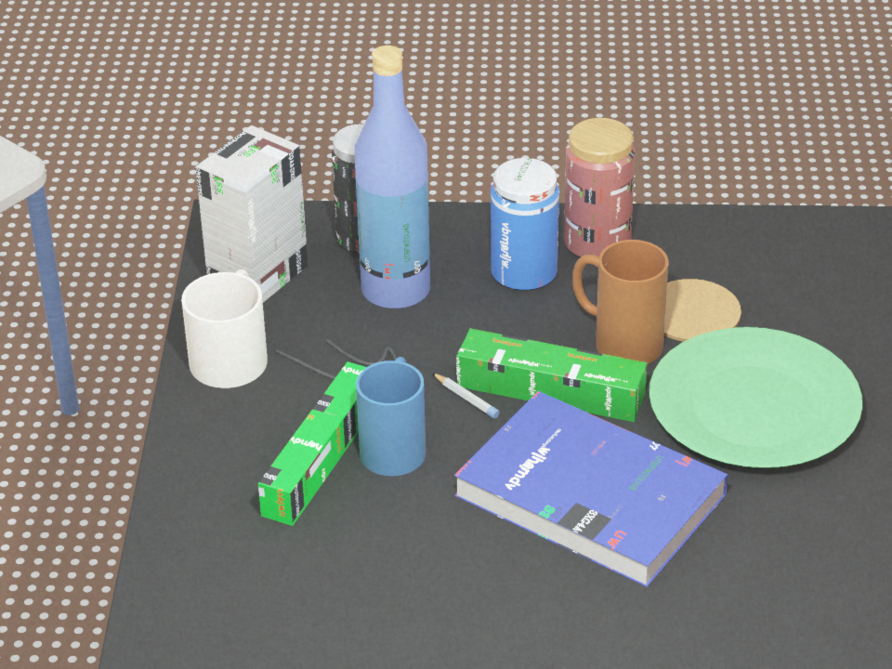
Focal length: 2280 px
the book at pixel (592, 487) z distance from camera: 2.2 metres
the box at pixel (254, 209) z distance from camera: 2.4 metres
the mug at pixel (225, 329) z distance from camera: 2.3 metres
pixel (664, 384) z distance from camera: 2.3 metres
